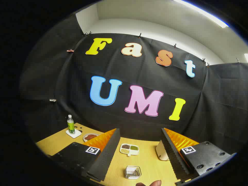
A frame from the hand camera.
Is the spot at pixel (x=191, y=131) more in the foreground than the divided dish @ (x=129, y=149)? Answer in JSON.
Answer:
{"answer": false}
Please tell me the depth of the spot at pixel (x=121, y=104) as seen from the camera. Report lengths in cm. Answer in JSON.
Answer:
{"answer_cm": 85.0}
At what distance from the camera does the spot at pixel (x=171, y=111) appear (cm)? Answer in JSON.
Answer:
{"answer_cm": 79.5}
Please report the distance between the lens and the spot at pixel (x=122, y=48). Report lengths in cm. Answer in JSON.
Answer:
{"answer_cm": 86.7}
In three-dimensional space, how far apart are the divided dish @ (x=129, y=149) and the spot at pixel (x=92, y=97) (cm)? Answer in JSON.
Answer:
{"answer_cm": 68.9}
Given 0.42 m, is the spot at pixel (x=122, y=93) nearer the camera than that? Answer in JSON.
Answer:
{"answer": false}
